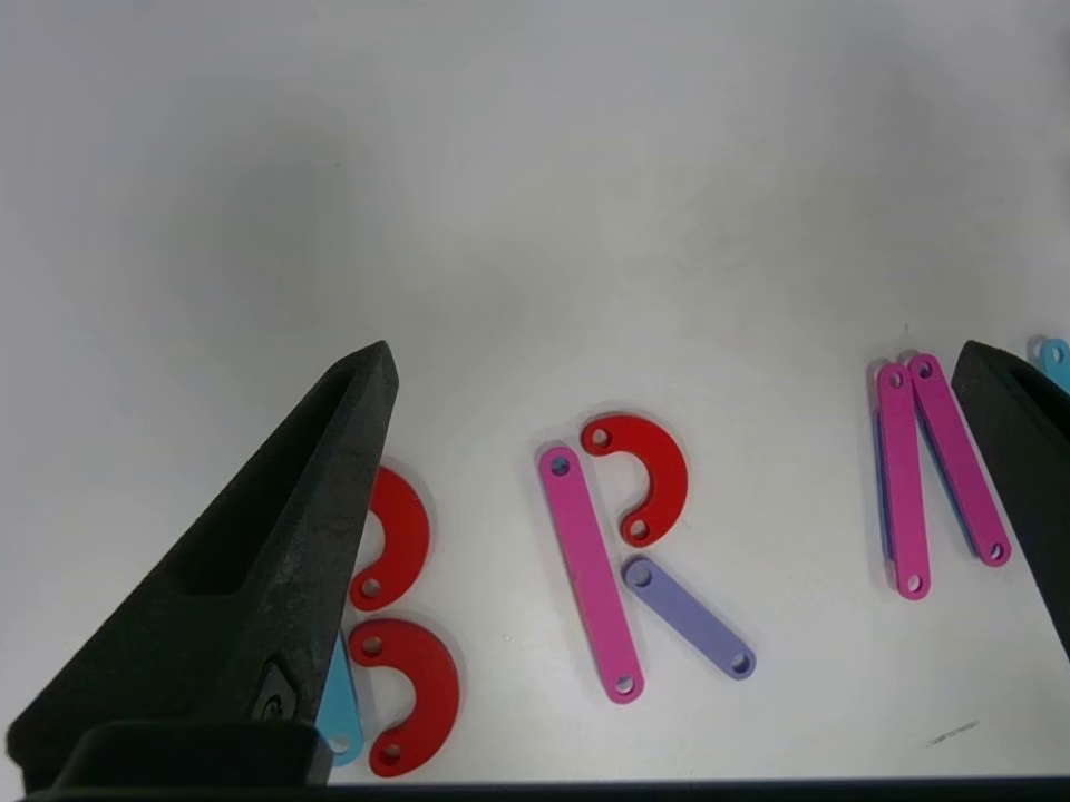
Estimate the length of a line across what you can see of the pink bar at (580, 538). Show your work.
Actual size ≈ 13.3 cm
Edges: (553, 447), (629, 702)
Size in the image = sqrt((629 - 553)^2 + (702 - 447)^2) = 266 px
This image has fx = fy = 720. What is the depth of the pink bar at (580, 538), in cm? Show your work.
Distance = focal length * actual size / size in the image = 720 * 13.3 / 266 = 36.0 cm
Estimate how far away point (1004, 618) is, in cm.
41.8
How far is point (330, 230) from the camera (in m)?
0.346
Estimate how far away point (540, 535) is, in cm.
35.9
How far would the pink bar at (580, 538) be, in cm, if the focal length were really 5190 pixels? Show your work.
Distance = focal length * actual size / size in the image = 5190 * 13.3 / 266 = 259.5 cm
